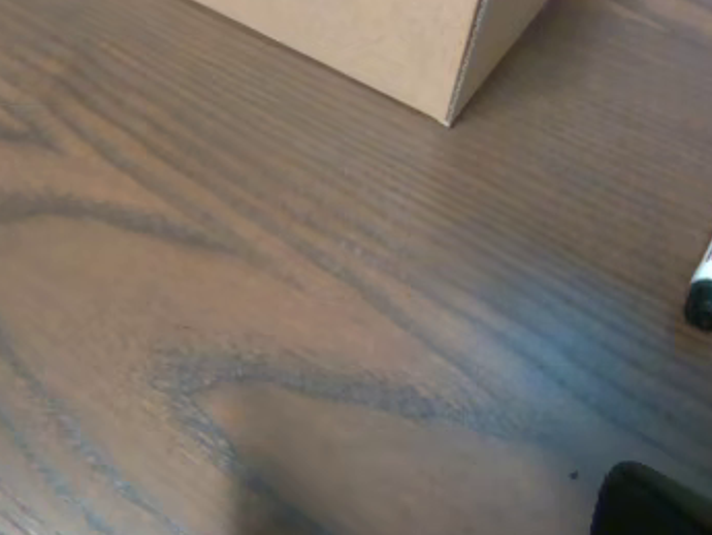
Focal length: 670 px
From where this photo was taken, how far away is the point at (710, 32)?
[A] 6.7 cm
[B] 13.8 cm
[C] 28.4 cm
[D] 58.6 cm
[C]
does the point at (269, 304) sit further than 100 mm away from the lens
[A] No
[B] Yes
[B]
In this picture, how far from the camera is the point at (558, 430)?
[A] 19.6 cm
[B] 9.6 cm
[A]
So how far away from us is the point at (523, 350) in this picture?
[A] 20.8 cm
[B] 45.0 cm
[A]
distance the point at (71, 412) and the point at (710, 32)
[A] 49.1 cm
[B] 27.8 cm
[B]
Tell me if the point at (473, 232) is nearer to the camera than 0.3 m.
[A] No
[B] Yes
[B]
